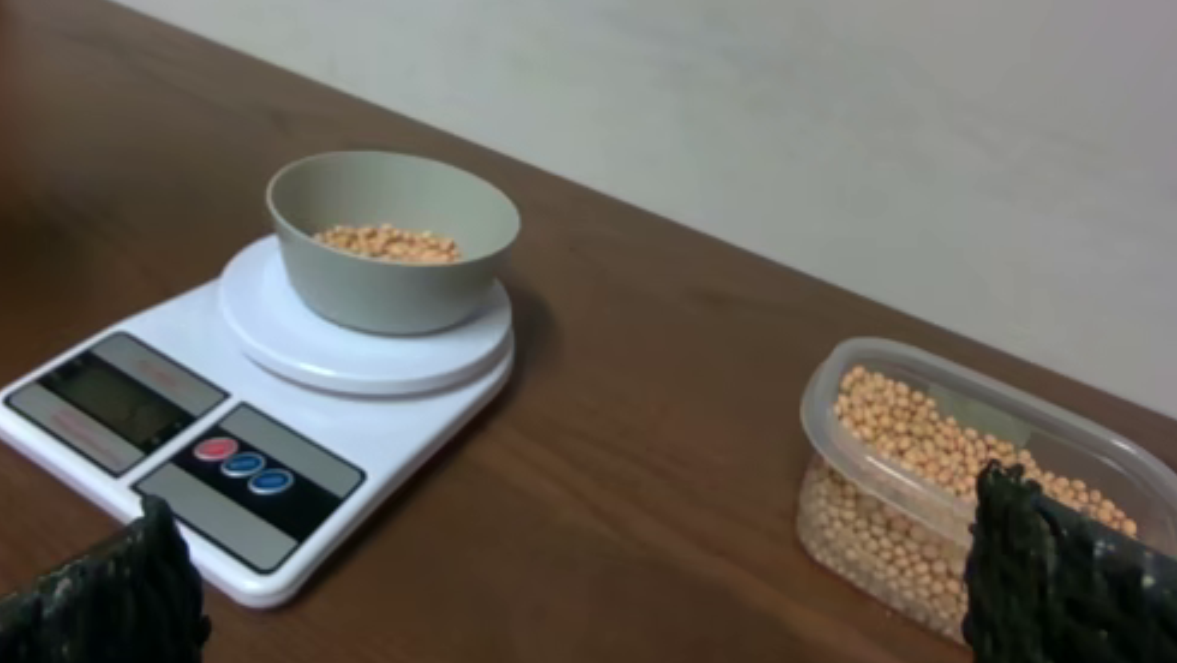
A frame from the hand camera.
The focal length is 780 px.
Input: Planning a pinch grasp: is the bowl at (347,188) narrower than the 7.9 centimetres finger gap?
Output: No.
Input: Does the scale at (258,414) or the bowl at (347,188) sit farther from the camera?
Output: bowl
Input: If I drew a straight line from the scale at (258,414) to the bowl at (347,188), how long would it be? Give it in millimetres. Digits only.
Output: 142
